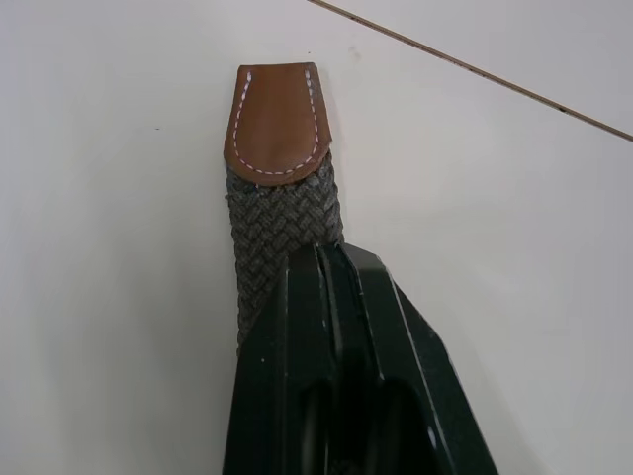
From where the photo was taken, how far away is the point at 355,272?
0.07m

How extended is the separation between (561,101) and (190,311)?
0.405 feet

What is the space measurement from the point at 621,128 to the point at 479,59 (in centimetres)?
4.5

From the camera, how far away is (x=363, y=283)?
69 millimetres

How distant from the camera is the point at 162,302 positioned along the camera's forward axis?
0.357 feet

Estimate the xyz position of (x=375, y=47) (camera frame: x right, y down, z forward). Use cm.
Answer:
(2.0, -6.1, 12.7)

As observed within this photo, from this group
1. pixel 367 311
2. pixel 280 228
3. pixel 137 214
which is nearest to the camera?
pixel 367 311

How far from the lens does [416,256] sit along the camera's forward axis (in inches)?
4.06

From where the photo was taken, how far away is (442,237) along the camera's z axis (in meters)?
0.10

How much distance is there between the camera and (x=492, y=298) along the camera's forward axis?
101mm

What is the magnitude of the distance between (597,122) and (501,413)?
0.09 meters

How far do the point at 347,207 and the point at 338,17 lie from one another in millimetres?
71

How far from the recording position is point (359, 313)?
2.56 inches

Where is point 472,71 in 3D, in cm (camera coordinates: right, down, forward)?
(4.9, -5.1, 12.1)

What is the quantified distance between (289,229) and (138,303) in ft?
0.16

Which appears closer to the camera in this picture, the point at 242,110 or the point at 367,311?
the point at 367,311

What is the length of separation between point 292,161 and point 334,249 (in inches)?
1.14

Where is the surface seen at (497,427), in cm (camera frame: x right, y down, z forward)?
(4.4, 4.6, 9.4)

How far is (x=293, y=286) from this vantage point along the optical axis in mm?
68

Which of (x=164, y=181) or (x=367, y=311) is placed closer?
(x=367, y=311)

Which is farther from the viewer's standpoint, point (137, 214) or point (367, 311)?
point (137, 214)

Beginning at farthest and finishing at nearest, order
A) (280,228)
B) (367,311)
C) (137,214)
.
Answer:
(137,214) > (280,228) > (367,311)

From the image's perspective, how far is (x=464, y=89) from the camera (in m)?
0.12
